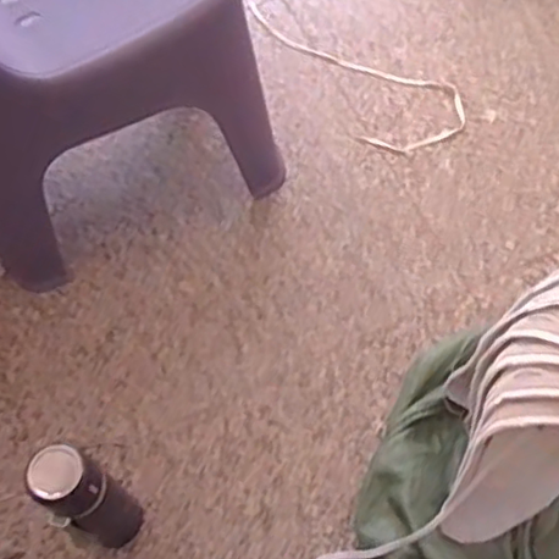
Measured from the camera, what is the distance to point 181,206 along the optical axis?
44.59 inches

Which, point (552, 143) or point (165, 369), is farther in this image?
point (552, 143)

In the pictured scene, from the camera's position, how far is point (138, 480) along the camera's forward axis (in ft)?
3.106

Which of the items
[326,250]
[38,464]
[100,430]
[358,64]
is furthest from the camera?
[358,64]

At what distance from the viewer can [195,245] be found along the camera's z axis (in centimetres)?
110.1

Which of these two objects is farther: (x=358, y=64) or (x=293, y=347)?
(x=358, y=64)

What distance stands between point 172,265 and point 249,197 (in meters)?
0.156

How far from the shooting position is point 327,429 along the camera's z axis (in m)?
0.973

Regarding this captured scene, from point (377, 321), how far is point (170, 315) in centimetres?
28.0

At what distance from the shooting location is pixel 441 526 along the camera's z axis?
0.881 m

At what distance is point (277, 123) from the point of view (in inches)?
47.07

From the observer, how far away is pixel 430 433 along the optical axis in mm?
951

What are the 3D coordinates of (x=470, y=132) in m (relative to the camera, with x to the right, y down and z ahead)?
(0.289, -0.221, 1.178)

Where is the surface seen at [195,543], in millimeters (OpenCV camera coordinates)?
(-100, 316, 912)

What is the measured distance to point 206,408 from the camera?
987 millimetres

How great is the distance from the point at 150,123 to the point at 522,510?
30.17 inches

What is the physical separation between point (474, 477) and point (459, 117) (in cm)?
57.8

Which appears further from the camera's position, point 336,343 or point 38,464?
point 336,343

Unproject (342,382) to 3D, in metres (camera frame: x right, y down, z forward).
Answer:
(0.082, 0.135, 1.003)

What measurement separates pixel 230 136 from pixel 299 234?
0.167 meters

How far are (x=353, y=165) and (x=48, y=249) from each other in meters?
0.454

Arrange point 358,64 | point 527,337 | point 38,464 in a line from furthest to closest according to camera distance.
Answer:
point 358,64 > point 527,337 > point 38,464

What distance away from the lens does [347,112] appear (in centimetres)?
120.9
